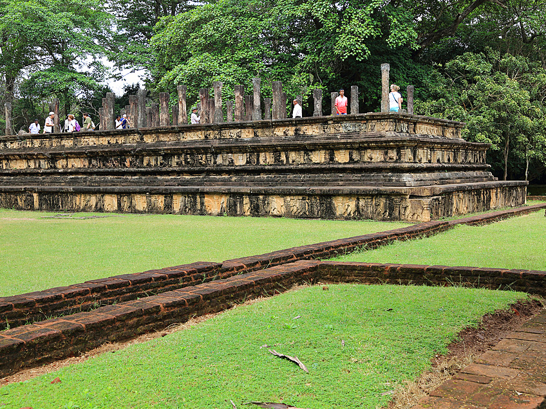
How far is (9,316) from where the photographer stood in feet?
11.5

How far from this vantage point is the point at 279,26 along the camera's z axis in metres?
21.7

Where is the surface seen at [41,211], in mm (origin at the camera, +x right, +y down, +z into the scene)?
(-6412, 186, 15468)

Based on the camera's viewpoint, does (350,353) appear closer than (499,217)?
Yes

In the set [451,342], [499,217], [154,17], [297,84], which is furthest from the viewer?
[154,17]

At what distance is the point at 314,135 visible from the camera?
1253 cm

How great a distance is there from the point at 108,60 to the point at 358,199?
22.4m

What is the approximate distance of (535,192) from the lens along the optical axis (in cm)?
2344

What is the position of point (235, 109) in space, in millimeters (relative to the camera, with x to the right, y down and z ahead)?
(-990, -2546, 14831)

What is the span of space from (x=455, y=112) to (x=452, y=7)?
653cm

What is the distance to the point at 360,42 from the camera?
19114 mm

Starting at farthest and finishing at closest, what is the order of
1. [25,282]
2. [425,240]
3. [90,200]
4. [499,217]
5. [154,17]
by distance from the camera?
[154,17] → [90,200] → [499,217] → [425,240] → [25,282]

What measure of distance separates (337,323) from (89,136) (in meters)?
15.1

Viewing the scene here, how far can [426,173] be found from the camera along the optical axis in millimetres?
11564

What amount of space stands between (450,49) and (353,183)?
1472cm

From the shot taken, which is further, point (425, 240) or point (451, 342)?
point (425, 240)

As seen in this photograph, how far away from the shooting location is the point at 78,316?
10.7 ft

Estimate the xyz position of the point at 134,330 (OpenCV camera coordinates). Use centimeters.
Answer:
(-82, 75, 330)

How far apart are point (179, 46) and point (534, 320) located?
22.9 meters

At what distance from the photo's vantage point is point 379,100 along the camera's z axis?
71.2 feet

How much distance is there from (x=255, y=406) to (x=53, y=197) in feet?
48.5

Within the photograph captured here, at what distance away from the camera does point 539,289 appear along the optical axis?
4.21 m

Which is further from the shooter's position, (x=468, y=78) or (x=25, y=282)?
(x=468, y=78)
